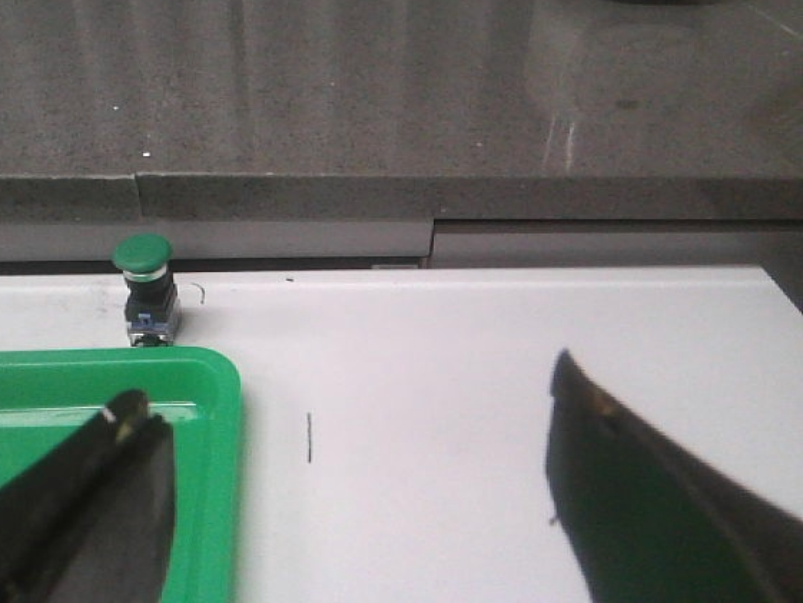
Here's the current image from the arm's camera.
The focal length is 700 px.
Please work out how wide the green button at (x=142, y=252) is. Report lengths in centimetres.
~3.7cm

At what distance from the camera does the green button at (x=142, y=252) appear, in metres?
~0.473m

